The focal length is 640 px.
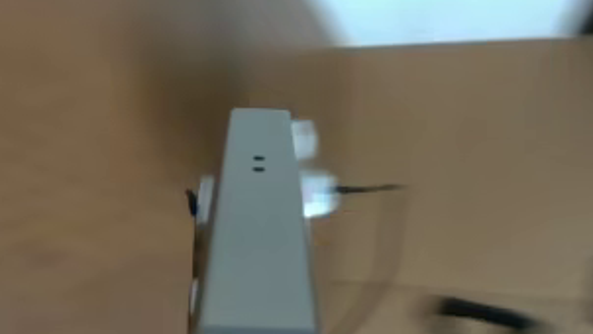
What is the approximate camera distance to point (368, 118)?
1130mm

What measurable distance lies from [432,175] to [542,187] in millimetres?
168

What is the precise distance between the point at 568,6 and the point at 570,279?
1.335ft

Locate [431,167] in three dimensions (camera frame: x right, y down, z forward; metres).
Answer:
(0.221, 0.001, 1.089)

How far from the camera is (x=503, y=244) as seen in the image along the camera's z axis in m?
1.043

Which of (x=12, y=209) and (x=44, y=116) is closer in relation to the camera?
(x=12, y=209)

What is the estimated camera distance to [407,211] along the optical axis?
3.587 ft

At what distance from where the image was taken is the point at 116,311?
391 mm

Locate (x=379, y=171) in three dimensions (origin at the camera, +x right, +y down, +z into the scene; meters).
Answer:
(0.140, 0.008, 1.114)

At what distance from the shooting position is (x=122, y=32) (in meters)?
0.389

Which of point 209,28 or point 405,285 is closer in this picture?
point 209,28

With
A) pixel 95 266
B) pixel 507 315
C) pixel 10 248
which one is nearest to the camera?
pixel 10 248

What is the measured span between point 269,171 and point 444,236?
3.255 feet

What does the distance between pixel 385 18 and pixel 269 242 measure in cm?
95.9

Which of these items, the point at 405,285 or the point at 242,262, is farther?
the point at 405,285

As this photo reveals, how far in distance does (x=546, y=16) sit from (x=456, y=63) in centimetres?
16.3

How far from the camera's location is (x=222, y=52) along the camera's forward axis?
56.0 centimetres

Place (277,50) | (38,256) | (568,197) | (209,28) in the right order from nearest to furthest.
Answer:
1. (38,256)
2. (209,28)
3. (277,50)
4. (568,197)

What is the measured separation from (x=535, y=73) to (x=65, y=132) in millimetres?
894

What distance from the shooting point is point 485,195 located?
1059mm

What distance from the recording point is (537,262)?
1025 mm

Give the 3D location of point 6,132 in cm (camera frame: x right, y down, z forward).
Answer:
(-13.6, -1.6, 28.7)

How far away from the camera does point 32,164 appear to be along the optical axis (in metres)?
0.307
